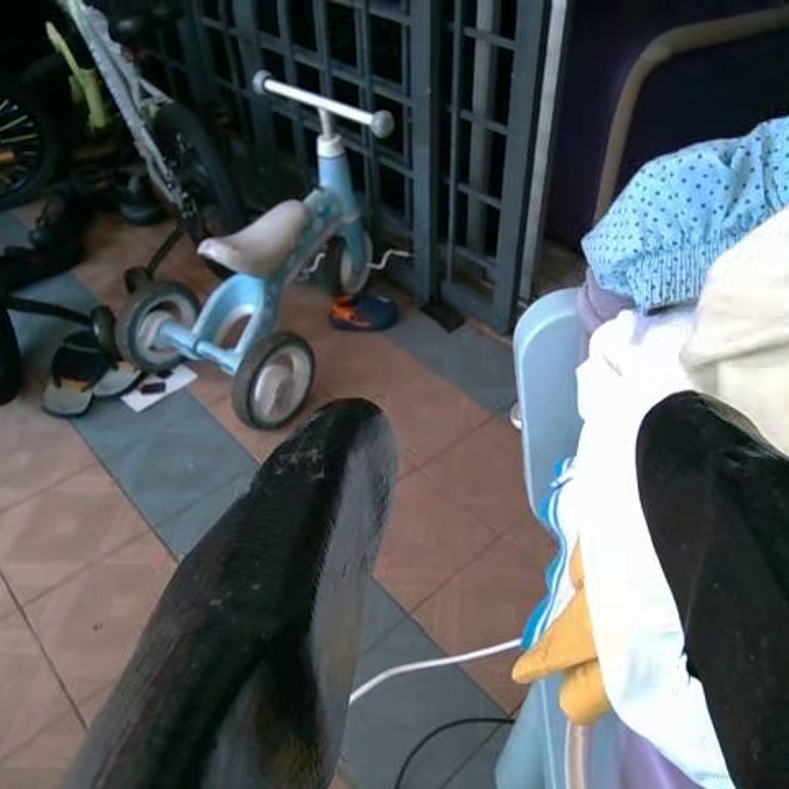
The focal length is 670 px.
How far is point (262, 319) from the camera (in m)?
1.150
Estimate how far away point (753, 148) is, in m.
0.278
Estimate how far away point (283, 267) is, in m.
1.174
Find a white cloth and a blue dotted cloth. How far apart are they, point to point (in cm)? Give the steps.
White cloth: pixel (630, 370), depth ≈ 27.2 cm
Blue dotted cloth: pixel (692, 201), depth ≈ 29.0 cm
Difference in the image plane ≈ 8.1 cm
Depth difference = 29.0 - 27.2 = 1.8 cm
Distance = sqrt(difference in the image plane^2 + depth difference^2) = sqrt(8.1^2 + 1.8^2) = 8.3 cm
